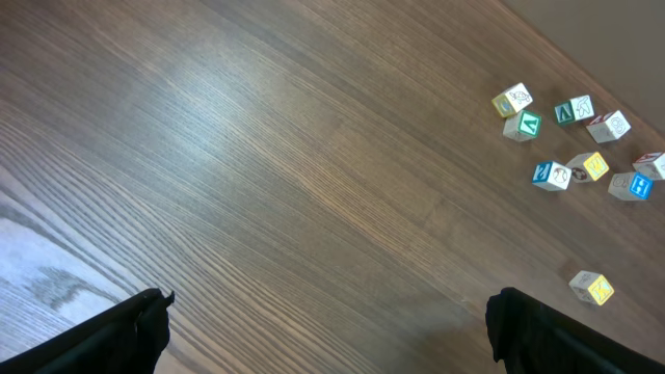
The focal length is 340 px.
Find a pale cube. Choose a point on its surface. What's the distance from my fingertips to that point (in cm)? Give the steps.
Where the fingertips would meet: pixel (329, 307), depth ≈ 9.5 cm
Pale cube: pixel (589, 285), depth ≈ 44.2 cm
Ahead = object depth - fingertip depth = 44.2 - 9.5 = 34.7 cm
Right of the fingertips ≈ 34.1 cm
Down from the fingertips ≈ 9.5 cm
Total distance = √(ahead² + right² + down²) = √(34.7² + 34.1² + 9.5²) = 49.6 cm
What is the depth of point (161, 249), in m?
0.392
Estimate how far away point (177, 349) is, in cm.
38.7
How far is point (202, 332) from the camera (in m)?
0.392
